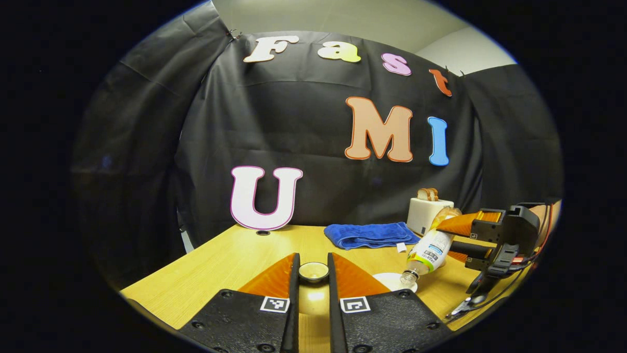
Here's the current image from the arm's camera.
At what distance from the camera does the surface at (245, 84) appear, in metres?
0.686 metres.
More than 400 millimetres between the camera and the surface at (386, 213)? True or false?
True.
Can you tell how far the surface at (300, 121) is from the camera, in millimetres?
705 millimetres.
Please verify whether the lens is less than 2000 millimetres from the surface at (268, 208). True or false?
True.
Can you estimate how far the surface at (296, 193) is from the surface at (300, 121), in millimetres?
362 millimetres.
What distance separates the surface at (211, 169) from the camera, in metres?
0.634 metres.
